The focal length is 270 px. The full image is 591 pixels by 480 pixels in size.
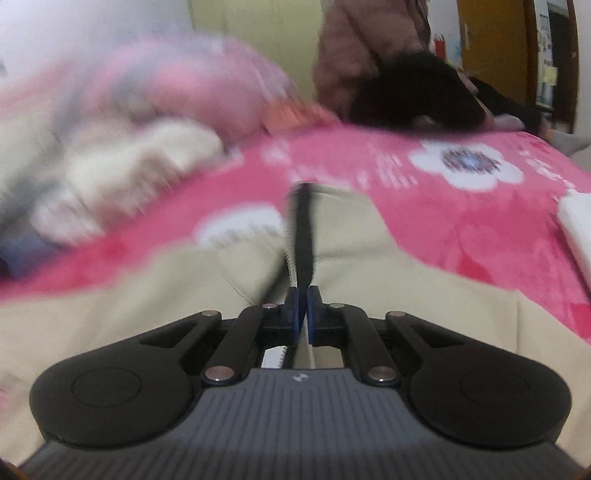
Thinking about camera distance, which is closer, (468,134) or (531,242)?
(531,242)

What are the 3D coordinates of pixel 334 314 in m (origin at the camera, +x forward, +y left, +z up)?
(0.095, -0.012, -0.029)

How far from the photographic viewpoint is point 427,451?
0.109 ft

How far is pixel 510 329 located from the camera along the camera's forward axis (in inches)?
5.45

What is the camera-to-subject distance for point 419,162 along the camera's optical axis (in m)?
0.453

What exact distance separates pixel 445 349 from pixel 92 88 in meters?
0.883

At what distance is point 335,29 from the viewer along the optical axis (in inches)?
24.17

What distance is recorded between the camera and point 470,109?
484 millimetres

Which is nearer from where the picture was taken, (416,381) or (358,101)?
(416,381)

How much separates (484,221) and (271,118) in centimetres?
59.6

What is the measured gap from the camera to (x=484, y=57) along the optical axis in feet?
4.732

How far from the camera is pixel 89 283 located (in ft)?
1.006

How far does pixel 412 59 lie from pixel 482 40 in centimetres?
181.0

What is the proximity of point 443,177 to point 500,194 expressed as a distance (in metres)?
0.101

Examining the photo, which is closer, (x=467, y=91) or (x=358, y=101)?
(x=467, y=91)

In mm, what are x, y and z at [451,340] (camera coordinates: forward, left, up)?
(69, -44, -32)

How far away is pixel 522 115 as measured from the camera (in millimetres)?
610

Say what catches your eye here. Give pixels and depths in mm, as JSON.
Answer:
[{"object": "pink bedspread", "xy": [461, 222], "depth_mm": 303}]
